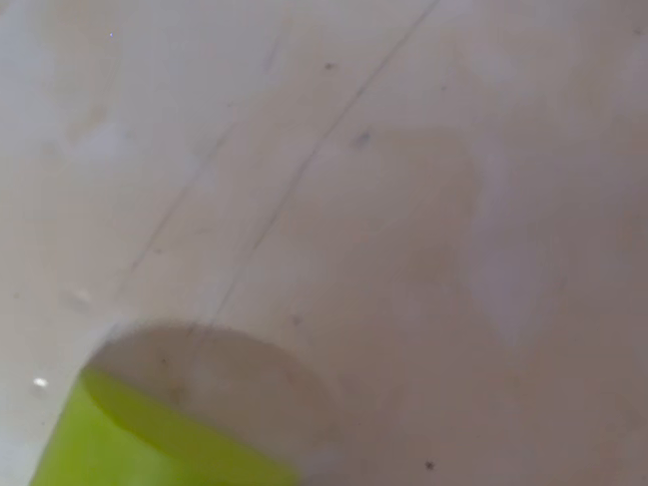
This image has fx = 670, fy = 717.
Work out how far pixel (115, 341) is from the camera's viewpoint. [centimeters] 9.8 cm
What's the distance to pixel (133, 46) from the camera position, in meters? 0.098 m
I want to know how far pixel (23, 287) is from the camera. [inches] 3.8 in
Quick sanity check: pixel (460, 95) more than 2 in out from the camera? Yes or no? yes
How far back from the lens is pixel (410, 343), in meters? 0.103 m
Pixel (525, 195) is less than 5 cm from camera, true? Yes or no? no
